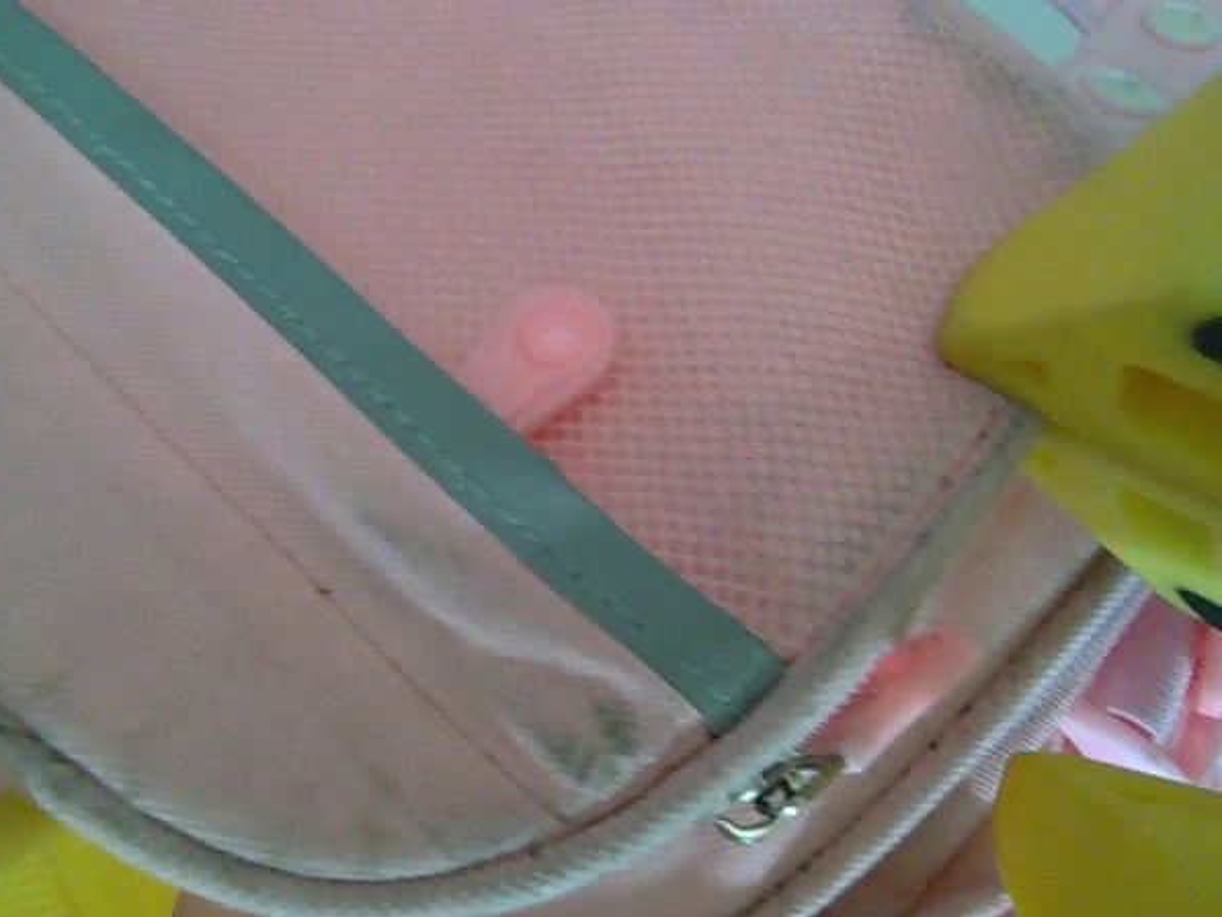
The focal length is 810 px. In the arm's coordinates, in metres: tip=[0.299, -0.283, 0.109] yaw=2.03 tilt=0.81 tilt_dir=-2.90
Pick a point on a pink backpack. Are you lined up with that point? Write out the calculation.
Pink backpack: pixel (472, 532)
Where the gripper would land, going straight down: (582, 787)
Gap right in the picture ≈ -0.015 m
Gap up in the picture ≈ 0.026 m
Picture right, in the arm's axes = (cos(yaw), sin(yaw)) = (cos(2.03), sin(2.03)) = (-0.443, 0.896)
Picture up, in the arm's axes = (-sin(yaw), cos(yaw)) = (-0.896, -0.443)
Move = gap right × picture right + gap up × picture up = -0.015 × (-0.443, 0.896) + 0.026 × (-0.896, -0.443) = (-0.017, -0.025) m
New position = tip + move = (0.299, -0.283) + (-0.017, -0.025) = (0.282, -0.308) m
Distance to move = √((-0.017)² + (-0.025)²) = 0.030 m
Lined up (within 0.02 m)? 0.030 ≥ 0.02, so no
